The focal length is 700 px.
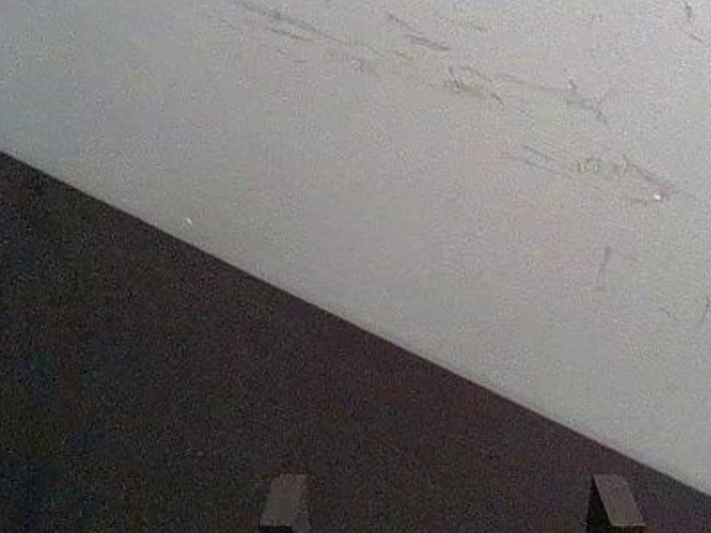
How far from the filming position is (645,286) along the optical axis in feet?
1.26

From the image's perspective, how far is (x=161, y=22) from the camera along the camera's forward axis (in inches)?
17.26

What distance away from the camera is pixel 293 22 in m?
0.41

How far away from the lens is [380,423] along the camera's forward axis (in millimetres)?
374

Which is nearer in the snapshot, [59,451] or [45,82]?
[59,451]

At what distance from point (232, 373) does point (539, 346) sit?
0.18m

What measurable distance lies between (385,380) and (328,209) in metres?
0.11

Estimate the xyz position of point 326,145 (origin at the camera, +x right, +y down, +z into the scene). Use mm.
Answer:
(-16, -73, 427)

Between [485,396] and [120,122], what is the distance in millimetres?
294

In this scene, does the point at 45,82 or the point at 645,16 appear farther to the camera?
the point at 45,82

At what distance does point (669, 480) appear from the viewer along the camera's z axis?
0.41 meters

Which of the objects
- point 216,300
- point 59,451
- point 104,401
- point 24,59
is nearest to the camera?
point 59,451

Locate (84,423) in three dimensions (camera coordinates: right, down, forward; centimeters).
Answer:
(-11.8, 6.9, 31.7)

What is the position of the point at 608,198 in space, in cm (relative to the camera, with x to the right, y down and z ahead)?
(14.0, -3.7, 37.7)

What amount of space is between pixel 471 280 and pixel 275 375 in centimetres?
13.0

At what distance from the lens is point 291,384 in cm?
38.0

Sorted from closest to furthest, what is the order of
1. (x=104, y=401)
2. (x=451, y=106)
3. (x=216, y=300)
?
1. (x=104, y=401)
2. (x=451, y=106)
3. (x=216, y=300)

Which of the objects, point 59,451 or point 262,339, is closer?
point 59,451

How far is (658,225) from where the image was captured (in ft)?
1.22

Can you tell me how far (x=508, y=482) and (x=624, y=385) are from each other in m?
0.10

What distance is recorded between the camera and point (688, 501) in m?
0.39

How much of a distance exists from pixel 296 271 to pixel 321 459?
0.15m

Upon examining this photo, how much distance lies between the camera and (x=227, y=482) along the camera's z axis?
0.31m
